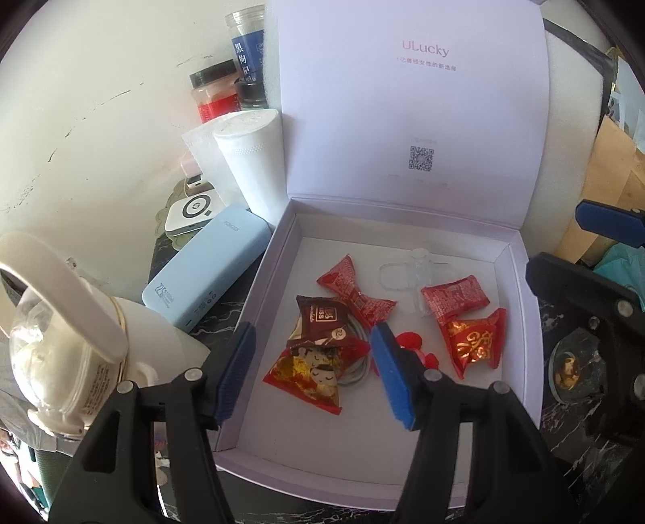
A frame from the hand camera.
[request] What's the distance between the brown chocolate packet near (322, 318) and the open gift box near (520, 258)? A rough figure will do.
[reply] 7 inches
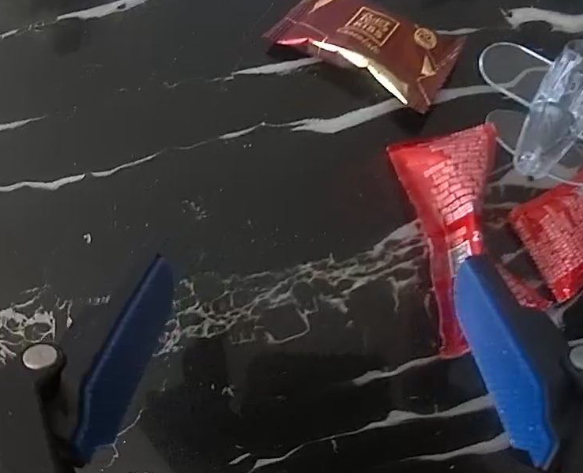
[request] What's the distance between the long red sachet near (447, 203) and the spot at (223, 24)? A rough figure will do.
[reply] 5 inches
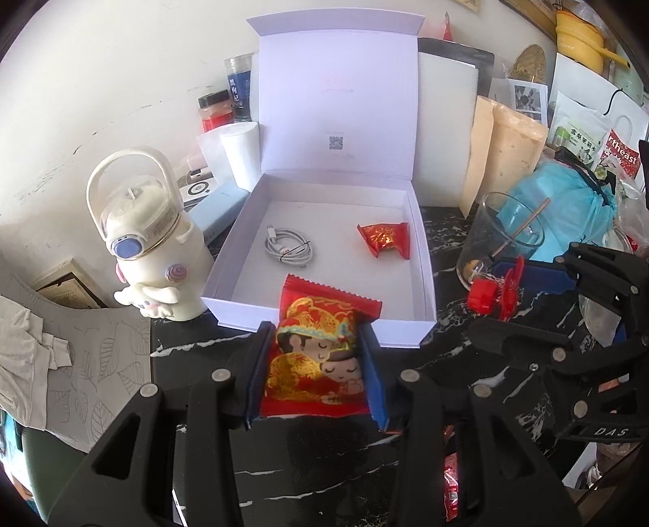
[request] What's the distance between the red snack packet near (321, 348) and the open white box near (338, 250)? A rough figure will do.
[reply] 9 inches
